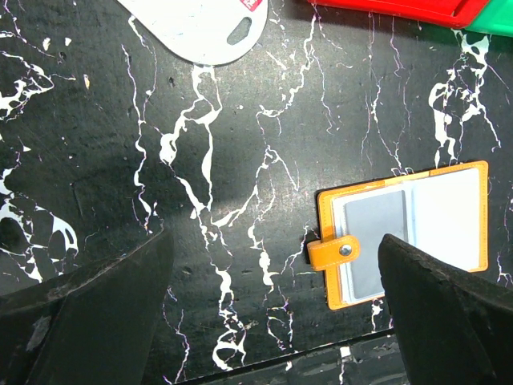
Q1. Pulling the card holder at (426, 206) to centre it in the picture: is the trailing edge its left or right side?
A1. right

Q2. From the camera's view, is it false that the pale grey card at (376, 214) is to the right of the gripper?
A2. no

